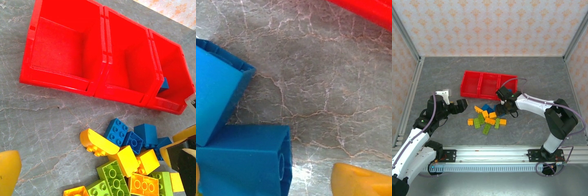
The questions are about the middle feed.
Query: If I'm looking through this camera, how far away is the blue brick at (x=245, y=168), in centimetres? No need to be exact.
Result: 9 cm
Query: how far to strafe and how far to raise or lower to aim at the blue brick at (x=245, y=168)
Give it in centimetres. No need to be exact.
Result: 1 cm to the left, 1 cm up
